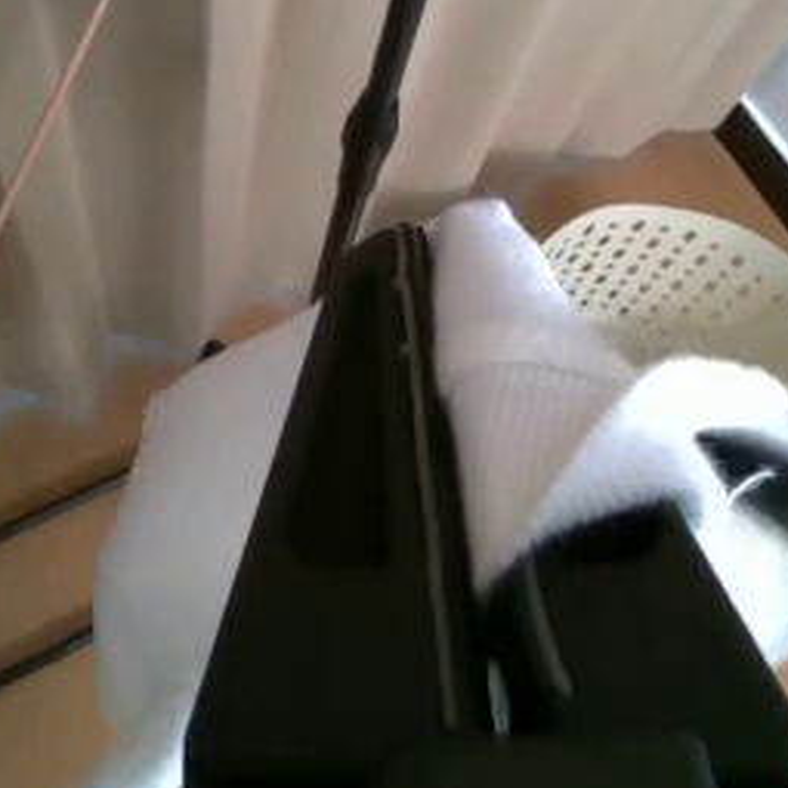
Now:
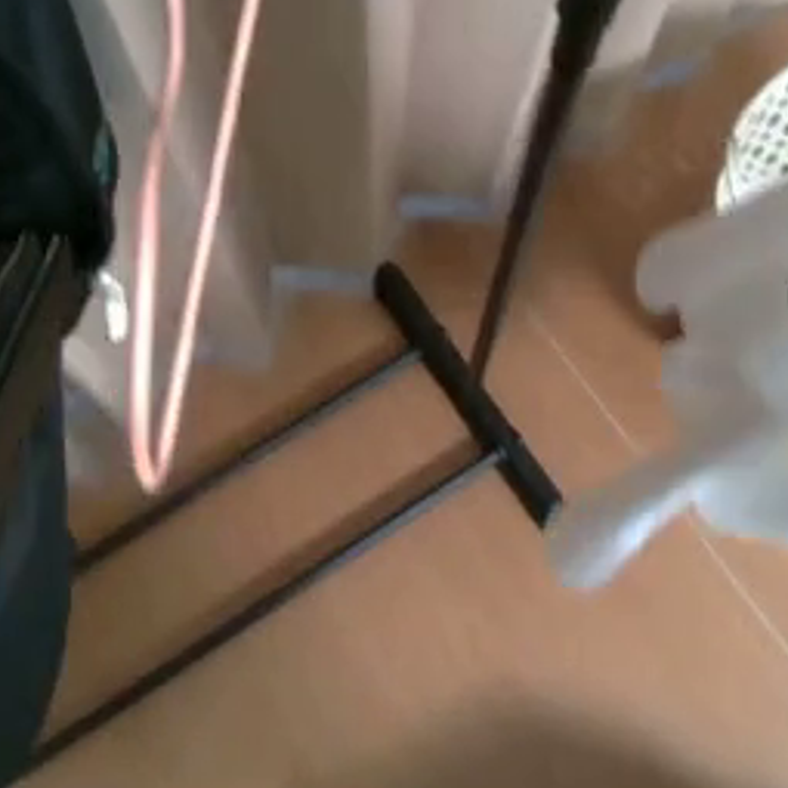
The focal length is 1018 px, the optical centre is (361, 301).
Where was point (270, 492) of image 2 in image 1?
[69, 547]
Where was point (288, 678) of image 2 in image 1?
[59, 730]
